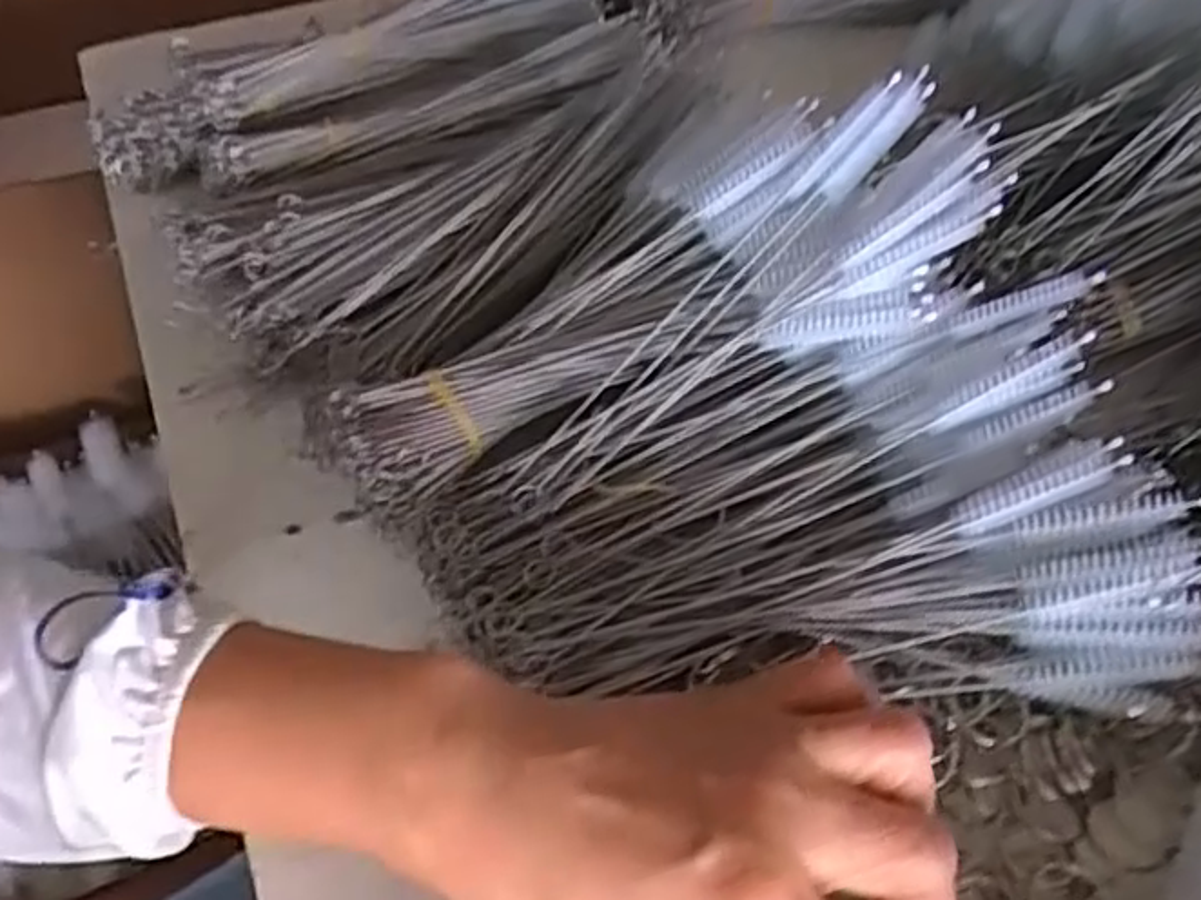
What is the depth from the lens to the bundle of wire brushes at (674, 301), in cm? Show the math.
Edge pixels: (347, 422), (955, 338)
True span parallel to the image plane ≈ 21.3 cm
Span in pixels = sqrt((955 - 347)^2 + (422 - 338)^2) = 614 px
Focal length ≈ 1130 px
Depth = focal length * true span / span in pixels = 1130 * 21.3 / 614 = 39.2 cm
